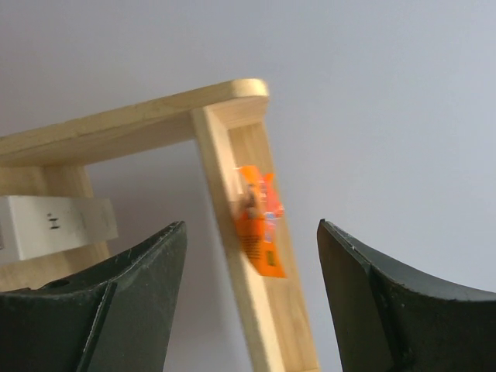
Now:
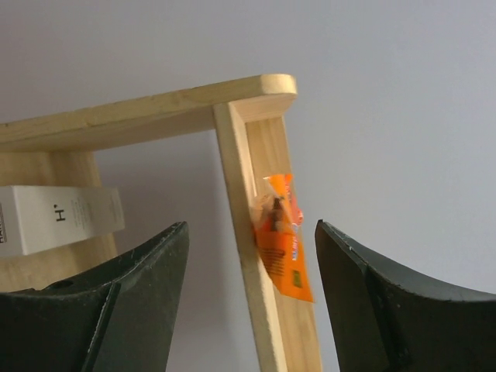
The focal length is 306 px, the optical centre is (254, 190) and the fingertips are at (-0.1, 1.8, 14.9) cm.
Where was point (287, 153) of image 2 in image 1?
[270, 156]
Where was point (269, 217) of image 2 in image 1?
[246, 207]
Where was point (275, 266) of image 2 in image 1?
[253, 251]
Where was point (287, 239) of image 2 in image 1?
[260, 223]
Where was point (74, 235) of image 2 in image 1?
[67, 242]
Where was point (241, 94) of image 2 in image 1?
[215, 98]
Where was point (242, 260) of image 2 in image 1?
[227, 251]
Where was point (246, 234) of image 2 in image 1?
[228, 227]
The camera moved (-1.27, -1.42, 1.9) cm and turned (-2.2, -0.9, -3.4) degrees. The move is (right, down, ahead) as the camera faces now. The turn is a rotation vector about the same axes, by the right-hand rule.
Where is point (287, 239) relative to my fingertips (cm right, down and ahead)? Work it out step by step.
Match in image 1: (260, 223)
Lens distortion: small
Without the rotation = (260, 223) rotated by (2.2, 0.9, 3.4) degrees = (263, 212)
Parallax in y = 212 − 239 = -27 px
Pixels from centre = 212 − 190 = 22 px
Depth = (focal length × move down − pixels from centre × move ahead) / parallax = (306 × (-1.42) − 22 × 1.9) / (-27) = (-434.52 − 41.8) / (-27) = -476.32 / (-27) = 17.6 cm
Right of the camera = (x − centre x) × depth / focal length = (287 − 254) × 17.6 / 306 = 1.9 cm
Down from the camera = (y − centre y) × depth / focal length = (239 − 190) × 17.6 / 306 = 2.8 cm
Offset = (right, down, depth) − fingertips = (1.9, 2.8, 17.6) − (-0.1, 1.8, 14.9) = (2.0, 1.0, 2.7) cm
Would the fingertips close on that exact spot? no
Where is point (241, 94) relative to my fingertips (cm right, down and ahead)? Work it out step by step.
Match in image 1: (215, 98)
Lens distortion: small
Without the rotation = (215, 98) rotated by (2.2, 0.9, 3.4) degrees = (225, 83)
Parallax in x = 225 − 241 = -16 px
Pixels from centre = 225 − 254 = -29 px
Depth = (focal length × move right − pixels from centre × move ahead) / parallax = (306 × (-1.27) − (-29) × 1.9) / (-16) = (-388.62 − (-55.1)) / (-16) = -333.52 / (-16) = 20.8 cm
Right of the camera = (x − centre x) × depth / focal length = (241 − 254) × 20.8 / 306 = -0.9 cm
Down from the camera = (y − centre y) × depth / focal length = (94 − 190) × 20.8 / 306 = -6.5 cm
Offset = (right, down, depth) − fingertips = (-0.9, -6.5, 20.8) − (-0.1, 1.8, 14.9) = (-0.8, -8.3, 5.9) cm
Would the fingertips close on that exact spot? no
